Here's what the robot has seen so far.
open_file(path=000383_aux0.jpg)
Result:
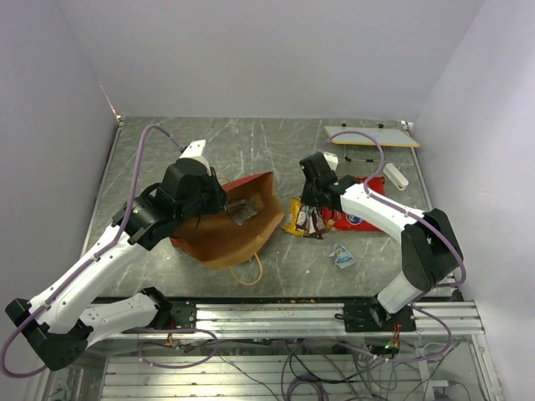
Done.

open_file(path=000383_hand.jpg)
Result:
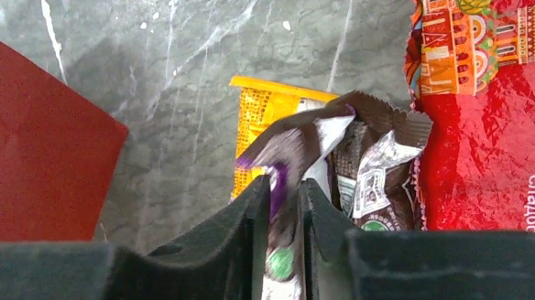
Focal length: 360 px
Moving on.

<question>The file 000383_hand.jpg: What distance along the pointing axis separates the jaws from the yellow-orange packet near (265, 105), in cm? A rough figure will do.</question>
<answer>6</answer>
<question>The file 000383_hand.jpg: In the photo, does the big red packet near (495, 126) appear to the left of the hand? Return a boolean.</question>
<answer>False</answer>
